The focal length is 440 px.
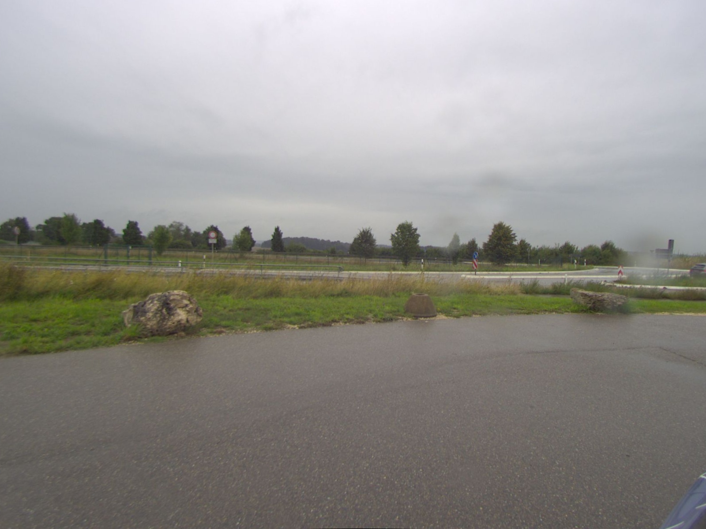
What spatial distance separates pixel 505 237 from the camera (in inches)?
2109

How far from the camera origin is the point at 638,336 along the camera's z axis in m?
7.33

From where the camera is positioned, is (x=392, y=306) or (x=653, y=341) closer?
(x=653, y=341)

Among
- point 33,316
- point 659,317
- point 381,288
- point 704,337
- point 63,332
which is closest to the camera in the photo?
point 63,332

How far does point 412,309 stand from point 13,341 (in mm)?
6491

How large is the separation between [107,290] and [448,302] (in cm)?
726

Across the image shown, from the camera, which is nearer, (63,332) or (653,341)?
(63,332)

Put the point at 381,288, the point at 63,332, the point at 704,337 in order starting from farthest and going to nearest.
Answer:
the point at 381,288 > the point at 704,337 > the point at 63,332

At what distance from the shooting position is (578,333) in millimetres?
7459

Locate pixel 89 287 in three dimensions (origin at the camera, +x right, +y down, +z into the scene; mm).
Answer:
(-4960, 418, 8363)

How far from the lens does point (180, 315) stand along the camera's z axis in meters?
6.54

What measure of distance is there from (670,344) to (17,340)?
366 inches

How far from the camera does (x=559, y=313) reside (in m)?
9.65

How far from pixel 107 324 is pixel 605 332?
8.05 meters

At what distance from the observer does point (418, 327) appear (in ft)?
25.6

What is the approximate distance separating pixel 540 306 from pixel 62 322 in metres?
9.51

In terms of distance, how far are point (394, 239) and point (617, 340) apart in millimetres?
38001

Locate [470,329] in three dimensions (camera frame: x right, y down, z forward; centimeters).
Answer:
(205, 110, 760)

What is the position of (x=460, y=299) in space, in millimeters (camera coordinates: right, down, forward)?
(2709, 837, 10961)

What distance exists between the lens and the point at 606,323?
839 cm

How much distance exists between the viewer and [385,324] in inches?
312

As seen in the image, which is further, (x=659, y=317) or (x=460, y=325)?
(x=659, y=317)

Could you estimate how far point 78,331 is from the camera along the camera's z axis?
6161 millimetres
